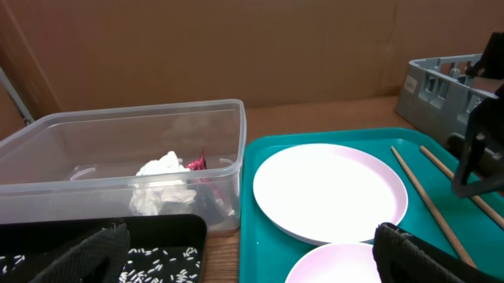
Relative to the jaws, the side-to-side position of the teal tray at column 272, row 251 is 0.8 inches right.
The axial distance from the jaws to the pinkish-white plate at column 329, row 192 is 8.1 inches.
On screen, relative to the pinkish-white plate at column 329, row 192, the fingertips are lower.
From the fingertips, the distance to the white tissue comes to 7.3 inches.
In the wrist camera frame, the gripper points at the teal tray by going down.
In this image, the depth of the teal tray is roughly 10.8 inches.
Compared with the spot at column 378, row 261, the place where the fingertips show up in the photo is higher.
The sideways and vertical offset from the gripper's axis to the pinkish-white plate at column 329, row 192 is 4.0 inches right and 5.4 inches down.
